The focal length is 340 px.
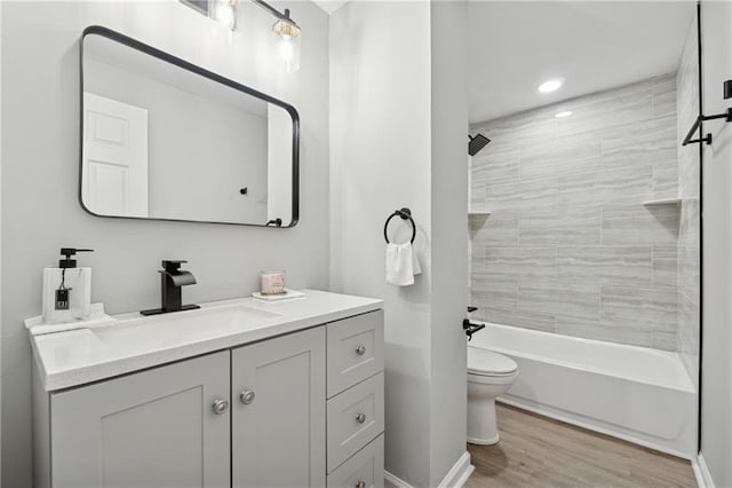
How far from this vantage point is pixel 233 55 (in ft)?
4.95

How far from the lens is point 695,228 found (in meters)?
1.94

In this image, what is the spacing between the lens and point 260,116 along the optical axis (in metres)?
1.60

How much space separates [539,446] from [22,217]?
269cm

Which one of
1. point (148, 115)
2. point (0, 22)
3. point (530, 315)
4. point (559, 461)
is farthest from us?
point (530, 315)

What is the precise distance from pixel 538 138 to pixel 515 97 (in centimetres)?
46

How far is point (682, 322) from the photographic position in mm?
2373

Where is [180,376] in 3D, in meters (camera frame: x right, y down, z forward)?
(-0.44, 0.31, 0.81)

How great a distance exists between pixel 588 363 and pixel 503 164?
1.93 m

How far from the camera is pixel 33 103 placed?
1.02m

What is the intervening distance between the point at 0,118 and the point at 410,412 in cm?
179

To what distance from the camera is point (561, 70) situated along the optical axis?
254 cm

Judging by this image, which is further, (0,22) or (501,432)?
(501,432)

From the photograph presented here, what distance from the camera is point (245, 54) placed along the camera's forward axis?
1550mm

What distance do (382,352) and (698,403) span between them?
6.30ft

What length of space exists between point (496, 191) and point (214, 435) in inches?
129

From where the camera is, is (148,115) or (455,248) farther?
(455,248)

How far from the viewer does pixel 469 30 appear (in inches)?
83.3

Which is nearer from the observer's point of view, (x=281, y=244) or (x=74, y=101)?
(x=74, y=101)

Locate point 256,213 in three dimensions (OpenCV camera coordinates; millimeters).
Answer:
(-504, -140, 1587)

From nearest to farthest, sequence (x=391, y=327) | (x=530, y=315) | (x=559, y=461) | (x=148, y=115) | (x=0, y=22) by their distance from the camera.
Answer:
(x=0, y=22), (x=148, y=115), (x=391, y=327), (x=559, y=461), (x=530, y=315)

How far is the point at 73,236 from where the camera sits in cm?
109

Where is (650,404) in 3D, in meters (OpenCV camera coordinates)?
(1.75, 0.99, 2.12)
